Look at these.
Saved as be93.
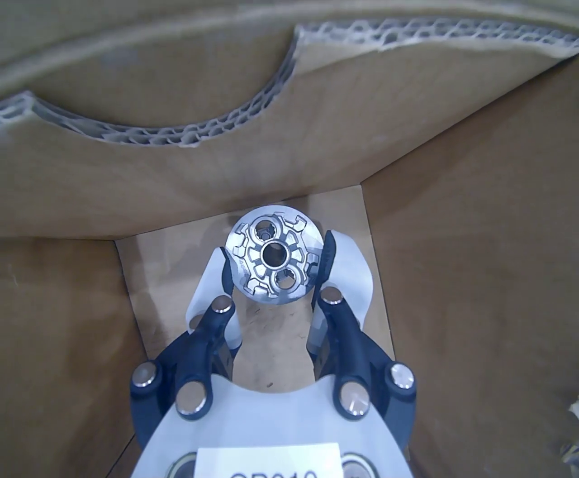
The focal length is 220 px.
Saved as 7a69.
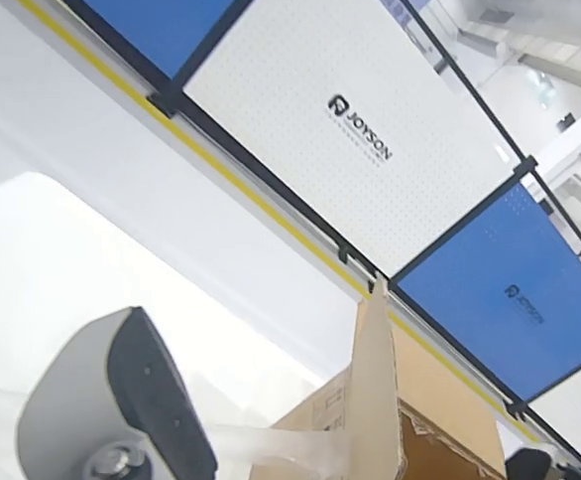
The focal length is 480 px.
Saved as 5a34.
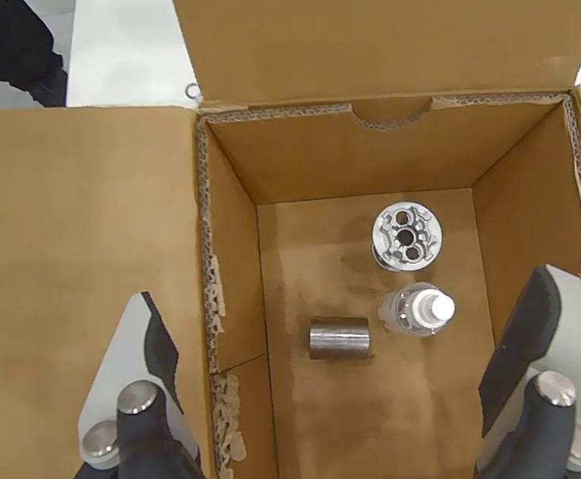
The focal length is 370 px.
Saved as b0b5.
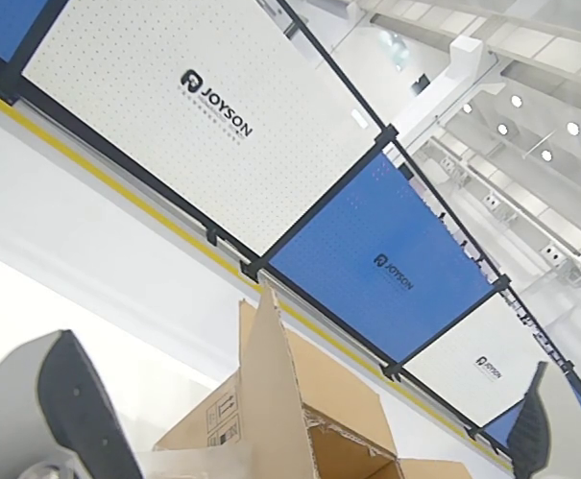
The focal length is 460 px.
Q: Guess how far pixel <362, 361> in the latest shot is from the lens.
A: 3175 millimeters
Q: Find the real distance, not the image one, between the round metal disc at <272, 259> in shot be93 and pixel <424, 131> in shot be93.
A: 97 millimeters
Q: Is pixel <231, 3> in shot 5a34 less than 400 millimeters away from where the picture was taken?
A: yes
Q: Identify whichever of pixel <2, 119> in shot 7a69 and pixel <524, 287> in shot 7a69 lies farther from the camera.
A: pixel <524, 287> in shot 7a69
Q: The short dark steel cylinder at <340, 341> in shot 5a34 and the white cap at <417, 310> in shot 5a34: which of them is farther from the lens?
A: the short dark steel cylinder
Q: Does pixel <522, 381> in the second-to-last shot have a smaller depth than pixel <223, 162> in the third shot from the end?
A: yes
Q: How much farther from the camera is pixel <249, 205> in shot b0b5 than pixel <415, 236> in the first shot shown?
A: 2534 millimeters
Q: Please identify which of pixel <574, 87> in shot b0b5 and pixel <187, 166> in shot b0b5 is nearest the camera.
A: pixel <187, 166> in shot b0b5
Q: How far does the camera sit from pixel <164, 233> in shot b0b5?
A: 2400 millimeters
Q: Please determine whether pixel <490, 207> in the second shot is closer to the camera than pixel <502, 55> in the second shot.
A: yes
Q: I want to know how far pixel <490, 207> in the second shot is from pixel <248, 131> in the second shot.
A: 1327 millimeters
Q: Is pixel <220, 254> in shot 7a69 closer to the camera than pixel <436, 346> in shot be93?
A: no
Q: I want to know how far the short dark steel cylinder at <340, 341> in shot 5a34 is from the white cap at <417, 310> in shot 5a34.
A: 100 millimeters
